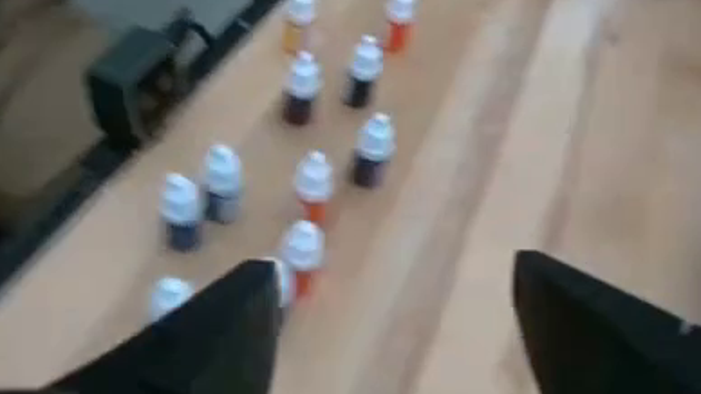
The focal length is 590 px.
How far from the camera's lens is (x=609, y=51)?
457 millimetres

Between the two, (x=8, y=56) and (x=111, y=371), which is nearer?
(x=111, y=371)

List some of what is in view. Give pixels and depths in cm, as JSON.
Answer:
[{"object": "person", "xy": [6, 116], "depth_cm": 60.3}]

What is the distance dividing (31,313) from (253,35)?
0.745 ft

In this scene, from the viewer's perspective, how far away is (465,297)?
0.303 m

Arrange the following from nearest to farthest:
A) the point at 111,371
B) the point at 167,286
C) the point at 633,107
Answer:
the point at 111,371 < the point at 167,286 < the point at 633,107

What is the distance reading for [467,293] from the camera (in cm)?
30.5

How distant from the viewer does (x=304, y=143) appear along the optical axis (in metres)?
0.347

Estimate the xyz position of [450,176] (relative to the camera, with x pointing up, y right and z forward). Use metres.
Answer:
(0.013, 0.060, 0.351)

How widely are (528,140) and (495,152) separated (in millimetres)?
28

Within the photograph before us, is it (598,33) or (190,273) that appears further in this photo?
(598,33)

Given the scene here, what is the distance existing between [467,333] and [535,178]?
0.392ft

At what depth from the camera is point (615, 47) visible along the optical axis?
460 millimetres

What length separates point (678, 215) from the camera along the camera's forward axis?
0.362 meters

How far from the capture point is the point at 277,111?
36.0 centimetres

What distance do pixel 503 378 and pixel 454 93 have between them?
195mm

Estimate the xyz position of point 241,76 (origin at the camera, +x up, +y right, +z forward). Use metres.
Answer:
(0.077, -0.070, 0.372)

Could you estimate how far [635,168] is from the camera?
38.1 cm
